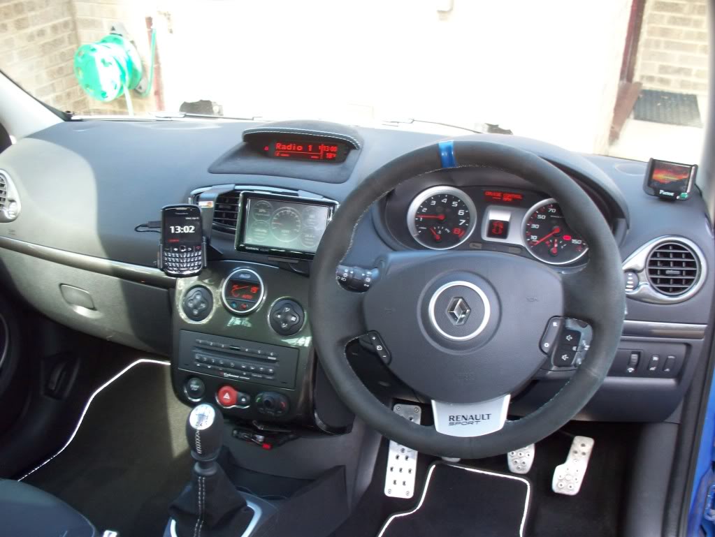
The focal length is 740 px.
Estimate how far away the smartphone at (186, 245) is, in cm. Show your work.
Edges: (183, 204), (182, 277)
Actual span parallel to the image plane ~ 11.1 cm
Apparent span = sqrt((183 - 182)**2 + (277 - 204)**2) = 73 px
Distance from the camera = focal length * actual span / apparent span = 740 * 11.1 / 73 = 112.5 cm
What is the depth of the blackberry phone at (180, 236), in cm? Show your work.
Edges: (183, 204), (183, 277)
Actual span parallel to the image plane ~ 10.9 cm
Apparent span = 277 - 204 = 73 px
Distance from the camera = focal length * actual span / apparent span = 740 * 10.9 / 73 = 110.5 cm
